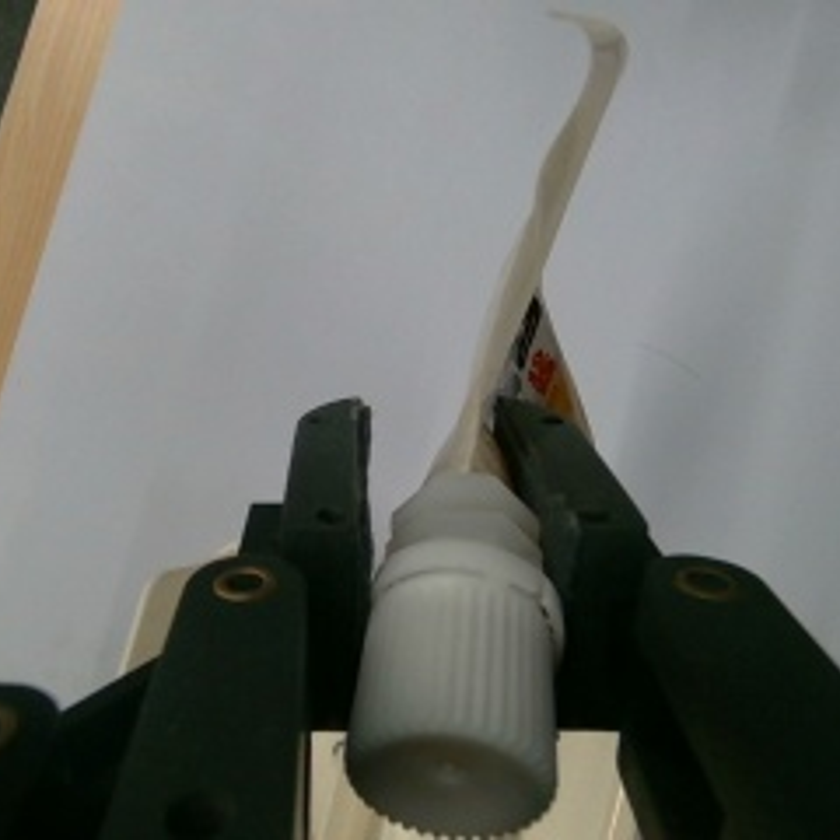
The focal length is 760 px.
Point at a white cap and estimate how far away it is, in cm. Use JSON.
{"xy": [449, 757], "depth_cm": 6.9}
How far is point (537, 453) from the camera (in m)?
0.10
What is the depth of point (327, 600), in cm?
8.1
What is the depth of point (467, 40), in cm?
38.6
